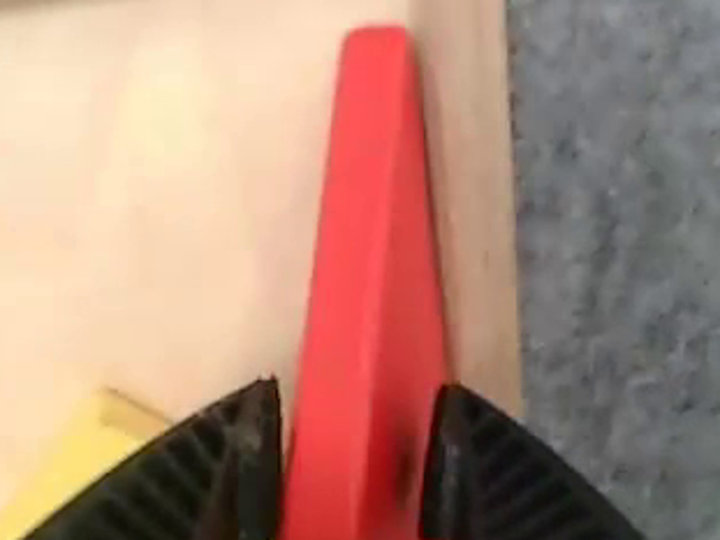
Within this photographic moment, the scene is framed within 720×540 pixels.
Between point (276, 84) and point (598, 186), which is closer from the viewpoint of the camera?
point (276, 84)

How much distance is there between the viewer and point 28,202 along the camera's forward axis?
0.442 ft

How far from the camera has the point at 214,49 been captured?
5.25 inches

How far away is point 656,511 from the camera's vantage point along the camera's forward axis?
0.614 feet

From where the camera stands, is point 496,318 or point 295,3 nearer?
point 295,3

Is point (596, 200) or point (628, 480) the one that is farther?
point (628, 480)

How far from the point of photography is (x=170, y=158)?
5.41 inches

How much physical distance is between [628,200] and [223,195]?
0.209ft

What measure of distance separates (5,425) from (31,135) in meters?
0.040

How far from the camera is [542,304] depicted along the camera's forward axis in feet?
0.543

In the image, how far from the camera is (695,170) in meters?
0.164

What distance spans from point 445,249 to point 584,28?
0.123ft

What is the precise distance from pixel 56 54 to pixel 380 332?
53 mm

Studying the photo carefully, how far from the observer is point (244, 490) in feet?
0.371

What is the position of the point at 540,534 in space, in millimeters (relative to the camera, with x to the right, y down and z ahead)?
(17, 25, 101)

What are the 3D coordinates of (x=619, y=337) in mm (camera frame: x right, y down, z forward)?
(42, 11, 172)

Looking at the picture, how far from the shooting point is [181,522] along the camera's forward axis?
10.1cm

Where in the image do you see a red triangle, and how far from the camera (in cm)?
[373, 230], 12.8 cm
